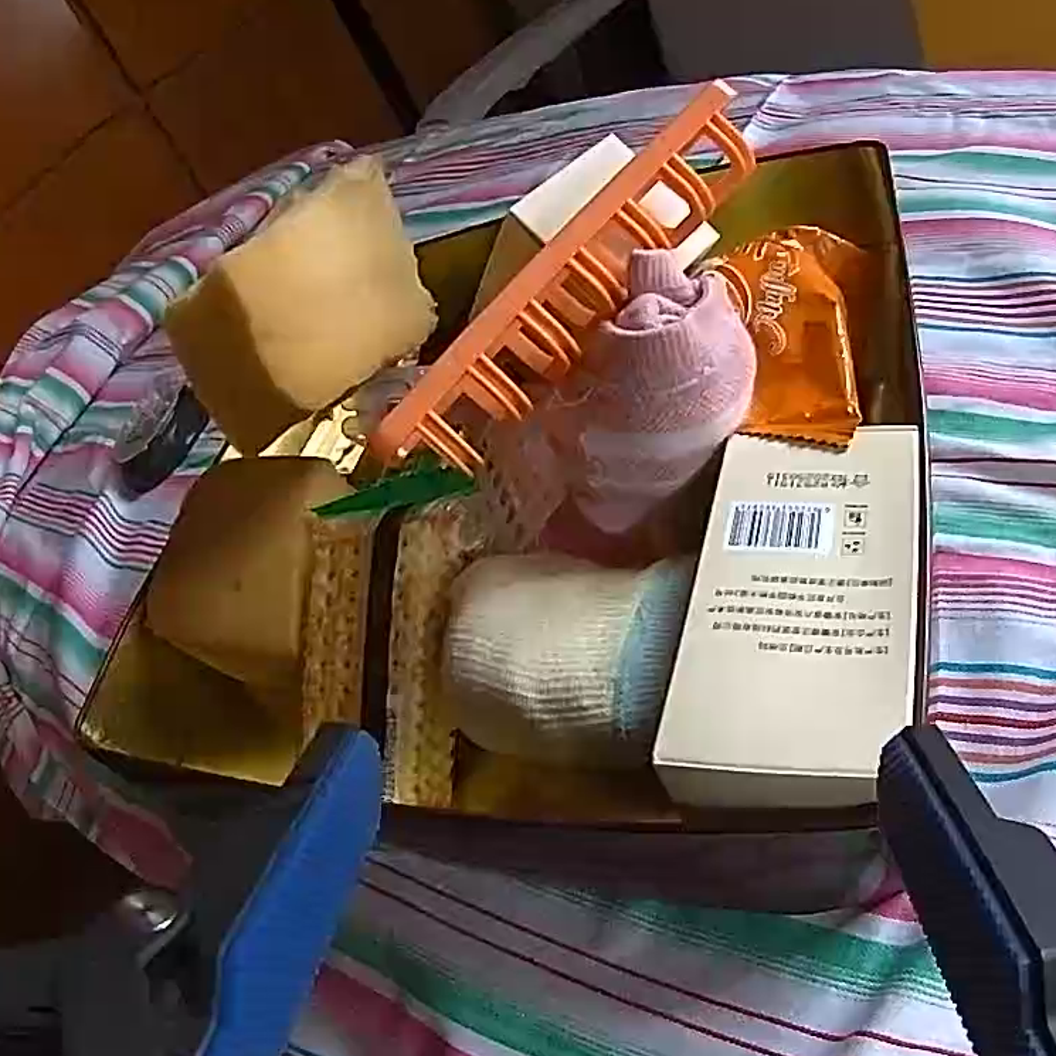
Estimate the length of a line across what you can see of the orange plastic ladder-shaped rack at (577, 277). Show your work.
Real size ≈ 2.3 cm
Opposite edges: (533, 257), (602, 320)
Size in the image = √((602 - 533)² + (320 - 257)²) = 93 px
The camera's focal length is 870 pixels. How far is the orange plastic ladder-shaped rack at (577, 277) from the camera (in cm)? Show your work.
Depth = focal length × real size / size in the image = 870 × 2.3 / 93 = 21.5 cm
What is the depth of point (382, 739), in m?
0.230
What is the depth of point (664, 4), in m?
1.048
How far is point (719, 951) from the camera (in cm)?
19.0
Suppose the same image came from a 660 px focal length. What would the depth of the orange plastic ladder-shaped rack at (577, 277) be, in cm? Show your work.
Depth = focal length × real size / size in the image = 660 × 2.3 / 93 = 16.3 cm
